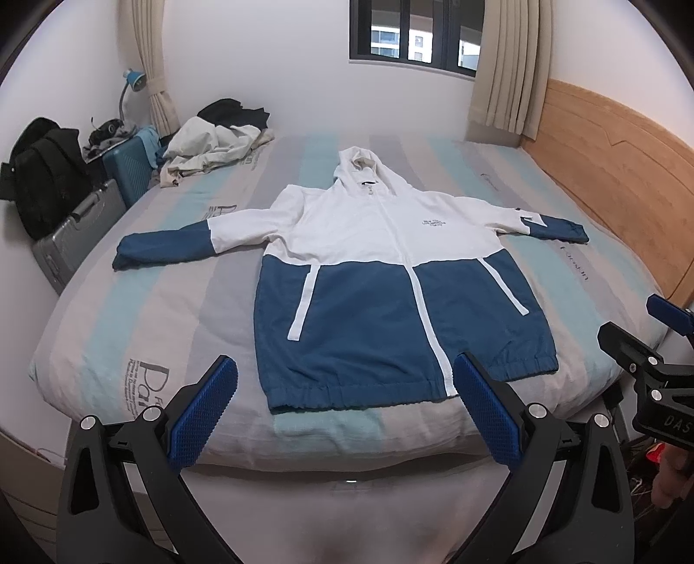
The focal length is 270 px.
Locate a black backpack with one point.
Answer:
(44, 174)

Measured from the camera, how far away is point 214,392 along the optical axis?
88 mm

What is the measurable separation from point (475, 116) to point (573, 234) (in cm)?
80.0

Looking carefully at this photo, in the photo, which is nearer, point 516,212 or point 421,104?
point 516,212

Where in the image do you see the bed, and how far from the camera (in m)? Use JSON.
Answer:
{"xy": [130, 313], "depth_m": 0.425}

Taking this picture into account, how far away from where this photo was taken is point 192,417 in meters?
0.070

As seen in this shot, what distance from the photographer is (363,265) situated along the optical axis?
0.511 metres

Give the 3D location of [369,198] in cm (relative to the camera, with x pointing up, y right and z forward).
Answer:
(25.8, 7.3, 75.6)

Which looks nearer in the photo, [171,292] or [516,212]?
[171,292]

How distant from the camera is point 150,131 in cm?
91.3

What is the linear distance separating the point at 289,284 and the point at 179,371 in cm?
24.6

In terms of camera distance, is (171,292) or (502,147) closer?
(171,292)

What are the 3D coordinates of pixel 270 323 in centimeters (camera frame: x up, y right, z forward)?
(-5.9, -11.9, 41.9)

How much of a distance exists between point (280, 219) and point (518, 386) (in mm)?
599

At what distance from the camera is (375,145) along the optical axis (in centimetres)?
110.4

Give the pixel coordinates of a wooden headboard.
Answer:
(616, 169)

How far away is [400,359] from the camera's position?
1.189 feet

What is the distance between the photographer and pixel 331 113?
115.3cm

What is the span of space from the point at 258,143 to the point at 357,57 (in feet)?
2.141

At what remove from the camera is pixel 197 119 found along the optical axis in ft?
3.172

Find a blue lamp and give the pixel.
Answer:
[132,83]
